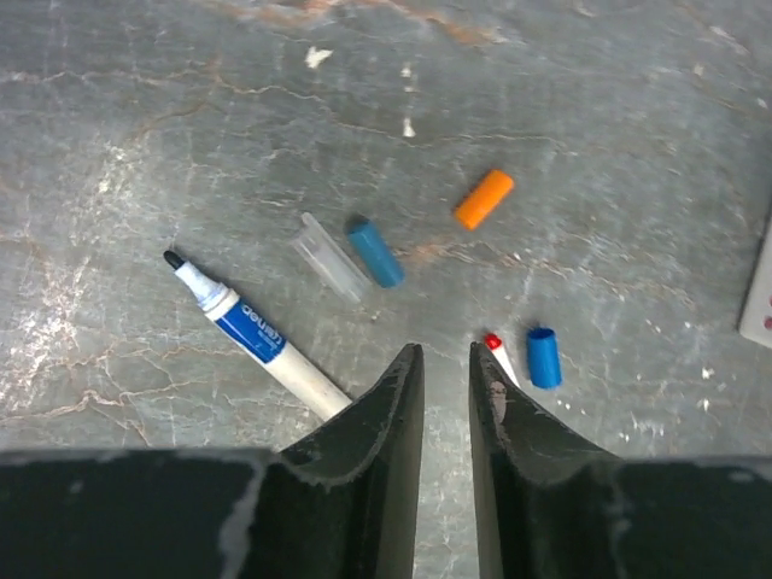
[request] If you push the blue cap at 544,364 sideways from its left side, as seen from the camera, does it move toward the gripper or away from the gripper?
[reply] Away from the gripper.
[request] Starting a slow downward pan at the top of the picture, which would a viewer see before the other: the blue cap at 544,364 or the orange cap at 495,186?
[reply] The orange cap.
